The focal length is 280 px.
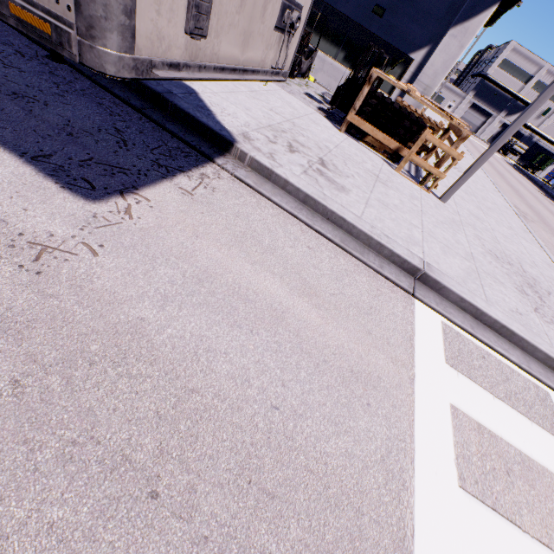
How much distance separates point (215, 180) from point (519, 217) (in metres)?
13.5

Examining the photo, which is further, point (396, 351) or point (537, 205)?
point (537, 205)

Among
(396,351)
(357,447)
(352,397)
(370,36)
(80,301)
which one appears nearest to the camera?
(80,301)

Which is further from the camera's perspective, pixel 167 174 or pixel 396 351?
pixel 167 174

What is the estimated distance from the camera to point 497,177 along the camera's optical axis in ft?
72.6

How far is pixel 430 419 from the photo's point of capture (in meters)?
2.76

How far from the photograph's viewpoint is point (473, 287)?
4711mm

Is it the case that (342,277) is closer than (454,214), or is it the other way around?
(342,277)

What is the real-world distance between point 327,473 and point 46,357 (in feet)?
6.76

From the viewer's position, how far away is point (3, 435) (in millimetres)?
1452

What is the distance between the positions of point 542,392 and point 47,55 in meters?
8.85

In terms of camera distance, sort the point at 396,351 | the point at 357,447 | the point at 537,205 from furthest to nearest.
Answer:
the point at 537,205, the point at 396,351, the point at 357,447

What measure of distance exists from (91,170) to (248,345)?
2570 millimetres

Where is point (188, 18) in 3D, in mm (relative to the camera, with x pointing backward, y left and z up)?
(-1622, 520, 1513)

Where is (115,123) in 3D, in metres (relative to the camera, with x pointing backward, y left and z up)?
(-3.83, 2.23, 2.13)

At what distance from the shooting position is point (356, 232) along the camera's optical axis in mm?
4395

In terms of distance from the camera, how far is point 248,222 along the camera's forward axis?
3.63 meters

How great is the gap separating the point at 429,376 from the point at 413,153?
638 centimetres

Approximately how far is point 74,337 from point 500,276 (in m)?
7.10

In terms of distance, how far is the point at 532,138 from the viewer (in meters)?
60.1

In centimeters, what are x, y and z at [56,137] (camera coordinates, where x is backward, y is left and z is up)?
(-314, 250, 158)

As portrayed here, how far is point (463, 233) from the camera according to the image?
6.61 meters

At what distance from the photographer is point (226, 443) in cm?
186
